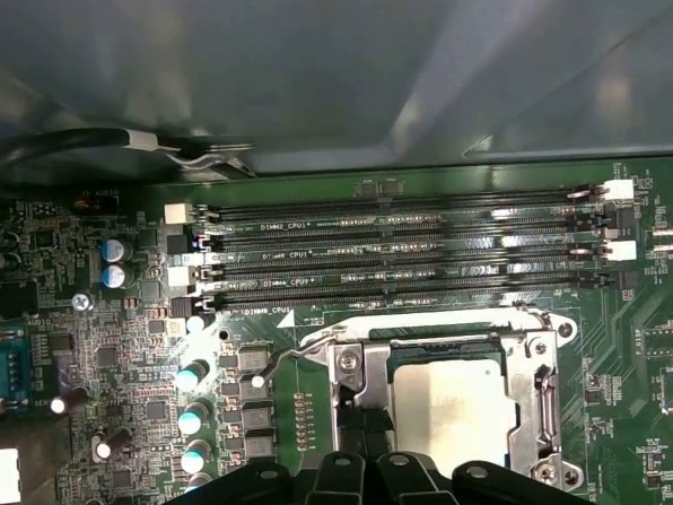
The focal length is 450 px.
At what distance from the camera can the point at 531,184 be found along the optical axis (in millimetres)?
166

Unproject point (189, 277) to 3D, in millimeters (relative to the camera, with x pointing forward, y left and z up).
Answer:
(146, 48, -8)

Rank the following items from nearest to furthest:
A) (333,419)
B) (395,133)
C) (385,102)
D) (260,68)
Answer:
(260,68), (385,102), (395,133), (333,419)

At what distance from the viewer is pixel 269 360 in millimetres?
163

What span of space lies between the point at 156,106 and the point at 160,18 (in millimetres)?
39

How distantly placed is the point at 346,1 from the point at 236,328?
0.413 feet

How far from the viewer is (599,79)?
0.299 feet

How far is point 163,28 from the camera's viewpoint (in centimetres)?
6.8

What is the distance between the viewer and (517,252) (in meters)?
0.166

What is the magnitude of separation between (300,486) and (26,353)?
0.119 meters

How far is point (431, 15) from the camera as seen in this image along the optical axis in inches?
2.63

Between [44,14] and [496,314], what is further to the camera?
[496,314]

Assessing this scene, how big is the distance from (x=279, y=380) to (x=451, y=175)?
9.9 cm

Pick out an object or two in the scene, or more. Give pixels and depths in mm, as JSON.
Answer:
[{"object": "cpu", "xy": [448, 417], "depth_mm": 159}]

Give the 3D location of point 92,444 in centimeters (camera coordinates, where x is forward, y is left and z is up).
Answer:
(16.2, 9.0, -7.1)

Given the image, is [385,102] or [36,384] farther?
[36,384]

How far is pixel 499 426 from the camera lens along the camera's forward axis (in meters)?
0.160

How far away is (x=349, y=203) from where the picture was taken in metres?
0.164
